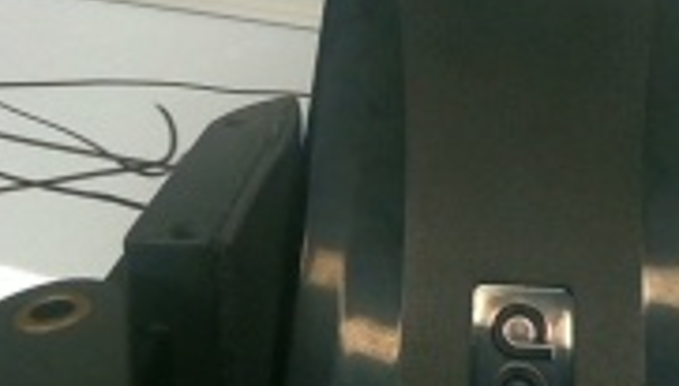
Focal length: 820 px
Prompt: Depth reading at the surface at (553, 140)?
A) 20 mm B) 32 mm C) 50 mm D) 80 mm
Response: D

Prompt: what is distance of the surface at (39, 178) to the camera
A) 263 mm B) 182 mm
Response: B

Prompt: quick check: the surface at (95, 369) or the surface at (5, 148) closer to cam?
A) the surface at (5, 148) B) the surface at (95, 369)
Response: B

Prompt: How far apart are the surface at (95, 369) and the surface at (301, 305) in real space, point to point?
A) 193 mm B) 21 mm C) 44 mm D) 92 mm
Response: B

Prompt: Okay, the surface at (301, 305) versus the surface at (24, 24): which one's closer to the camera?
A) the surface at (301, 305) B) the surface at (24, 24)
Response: A

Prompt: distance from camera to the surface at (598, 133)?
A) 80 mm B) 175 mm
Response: A

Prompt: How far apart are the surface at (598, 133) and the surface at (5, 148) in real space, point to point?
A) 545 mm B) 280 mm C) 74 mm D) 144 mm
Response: D

